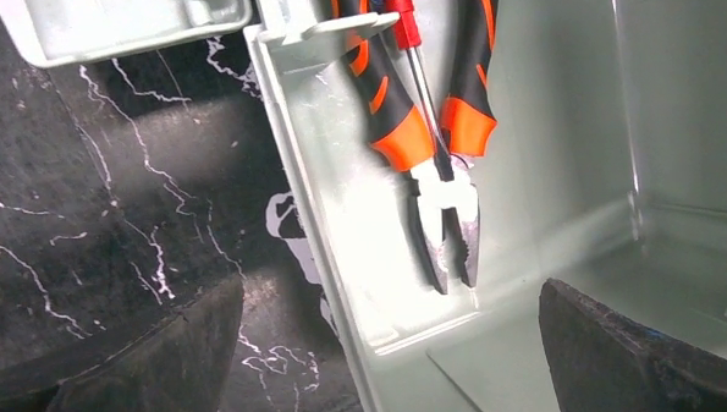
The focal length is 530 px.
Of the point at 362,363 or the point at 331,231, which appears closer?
the point at 362,363

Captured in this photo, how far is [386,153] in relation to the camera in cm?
24.0

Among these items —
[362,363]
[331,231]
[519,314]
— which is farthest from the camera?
[519,314]

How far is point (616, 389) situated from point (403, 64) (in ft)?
0.59

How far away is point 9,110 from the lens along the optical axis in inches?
8.23

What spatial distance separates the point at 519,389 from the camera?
8.61 inches

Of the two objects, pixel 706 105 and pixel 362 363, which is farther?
pixel 706 105

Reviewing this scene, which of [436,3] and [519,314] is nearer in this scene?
[436,3]

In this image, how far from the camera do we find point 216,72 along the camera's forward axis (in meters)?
0.23

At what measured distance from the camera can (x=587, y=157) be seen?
294 millimetres

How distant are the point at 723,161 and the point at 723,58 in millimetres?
49

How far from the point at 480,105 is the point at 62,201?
7.10 inches

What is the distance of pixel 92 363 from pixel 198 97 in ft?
0.53

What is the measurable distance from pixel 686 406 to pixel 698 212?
235 millimetres

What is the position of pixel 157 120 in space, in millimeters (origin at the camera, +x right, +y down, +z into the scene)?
(-85, -35, 225)

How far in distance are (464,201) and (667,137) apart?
124 mm

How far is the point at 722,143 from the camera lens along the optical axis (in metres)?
0.24

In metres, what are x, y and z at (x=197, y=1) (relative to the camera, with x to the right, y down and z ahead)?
(-0.040, -0.050, 0.134)

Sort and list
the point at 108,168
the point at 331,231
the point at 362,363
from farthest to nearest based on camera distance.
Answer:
the point at 331,231 → the point at 108,168 → the point at 362,363

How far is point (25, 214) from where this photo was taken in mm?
214

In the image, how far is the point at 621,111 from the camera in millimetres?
298

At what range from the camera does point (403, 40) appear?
231 mm

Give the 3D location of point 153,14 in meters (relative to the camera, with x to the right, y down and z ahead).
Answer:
(-0.052, -0.048, 0.136)
